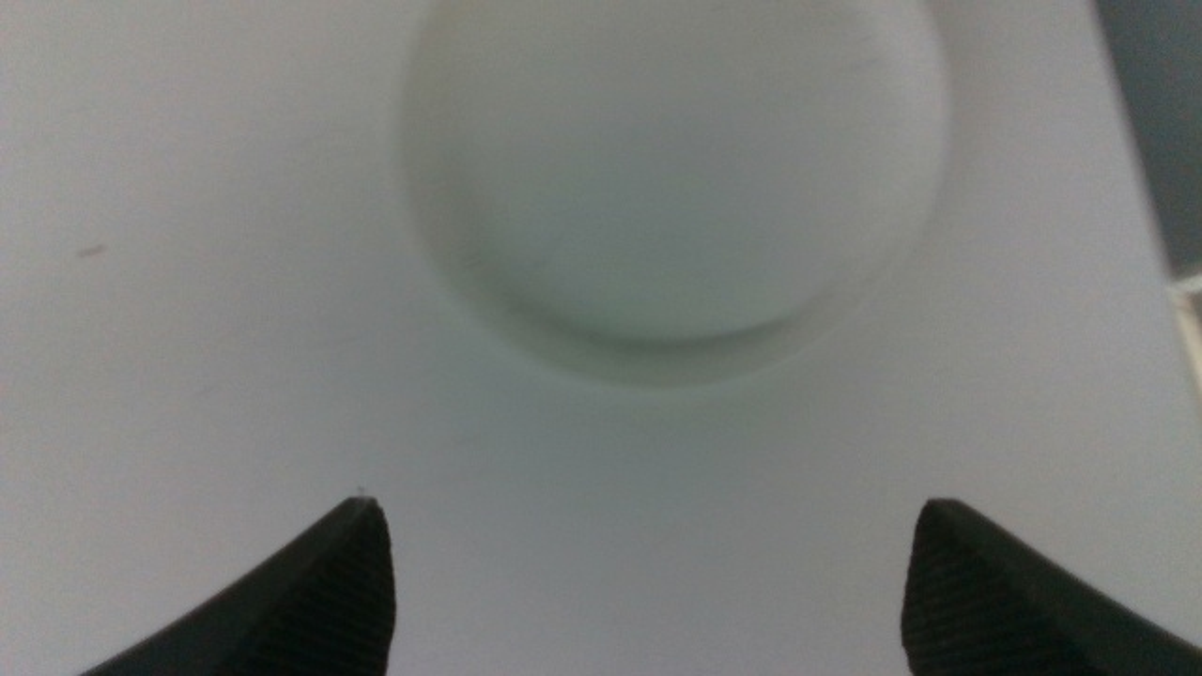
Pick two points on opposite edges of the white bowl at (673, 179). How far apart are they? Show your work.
Actual span ~ 18.2 cm
Opposite edges: (408, 193), (936, 193)
Span in the image = 936 - 408 = 528 px
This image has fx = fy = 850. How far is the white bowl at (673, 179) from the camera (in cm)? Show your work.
Distance = focal length * actual span / span in the image = 850 * 18.2 / 528 = 29.3 cm
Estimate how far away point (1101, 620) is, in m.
0.08
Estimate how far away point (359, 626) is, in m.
0.10
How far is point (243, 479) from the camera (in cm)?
28.9
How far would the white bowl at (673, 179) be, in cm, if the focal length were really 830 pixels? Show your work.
Distance = focal length * actual span / span in the image = 830 * 18.2 / 528 = 28.6 cm
